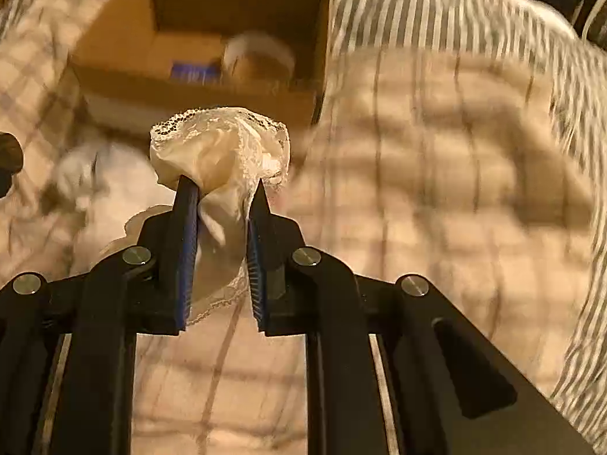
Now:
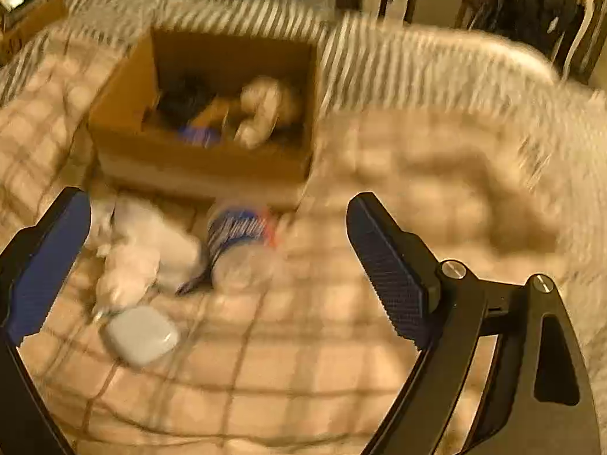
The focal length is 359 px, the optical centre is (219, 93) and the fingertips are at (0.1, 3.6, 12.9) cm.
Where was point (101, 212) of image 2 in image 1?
[83, 159]
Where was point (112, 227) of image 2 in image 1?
[94, 176]
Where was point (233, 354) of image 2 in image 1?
[222, 331]
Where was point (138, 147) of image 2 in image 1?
[127, 86]
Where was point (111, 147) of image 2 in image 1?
[97, 86]
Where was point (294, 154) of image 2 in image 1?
[301, 94]
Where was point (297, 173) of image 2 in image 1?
[305, 116]
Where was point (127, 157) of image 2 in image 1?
[115, 97]
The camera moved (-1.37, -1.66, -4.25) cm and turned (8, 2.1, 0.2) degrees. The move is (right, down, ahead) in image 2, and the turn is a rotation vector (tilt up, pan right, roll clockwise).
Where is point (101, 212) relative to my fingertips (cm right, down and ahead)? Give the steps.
Same point in image 1: (83, 159)
Lens distortion: large, but it mostly cancels out here
Without the rotation = (83, 159) rotated by (-8, -2.1, -0.2) degrees = (63, 215)
Parallax in x = 63 - 101 = -38 px
Pixels from centre = 63 - 219 = -156 px
Depth = (focal length × move right - pixels from centre × move ahead) / parallax = (359 × (-1.37) - (-156) × (-4.25)) / (-38) = (-491.83 - 663) / (-38) = -1154.83 / (-38) = 30.4 cm
Right of the camera ≈ -10.8 cm
Down from the camera ≈ 11.0 cm
From the fingertips = (right, down, depth) - fingertips = (-10.8, 11.0, 30.4) - (0.1, 3.6, 12.9) = (-10.9, 7.4, 17.5) cm
Between the fingers? no
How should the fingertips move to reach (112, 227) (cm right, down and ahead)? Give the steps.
Same point in image 1: (94, 176)
Lens distortion: large, but it mostly cancels out here
Without the rotation = (94, 176) rotated by (-8, -2.1, -0.2) degrees = (74, 233)
Parallax in x = 74 - 112 = -38 px
Pixels from centre = 74 - 219 = -145 px
Depth = (focal length × move right - pixels from centre × move ahead) / parallax = (359 × (-1.37) - (-145) × (-4.25)) / (-38) = (-491.83 - 616.25) / (-38) = -1108.08 / (-38) = 29.2 cm
Right of the camera ≈ -9.4 cm
Down from the camera ≈ 11.8 cm
From the fingertips = (right, down, depth) - fingertips = (-9.4, 11.8, 29.2) - (0.1, 3.6, 12.9) = (-9.5, 8.2, 16.3) cm
Between the fingers? no
